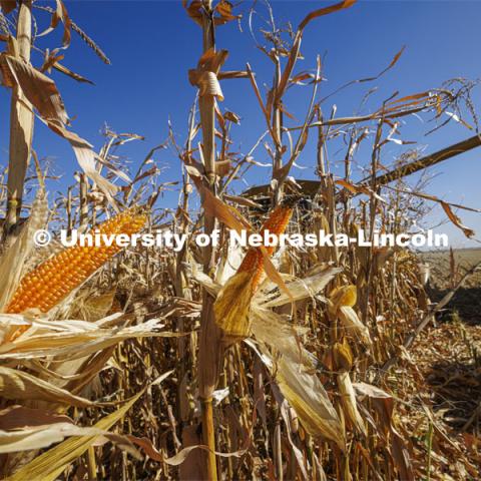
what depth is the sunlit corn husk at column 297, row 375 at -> roughly 53.3 cm
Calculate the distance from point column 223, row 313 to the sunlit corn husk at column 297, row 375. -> roughly 12.7 cm
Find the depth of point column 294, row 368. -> roughly 53.6 cm
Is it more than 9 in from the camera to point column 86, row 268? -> yes
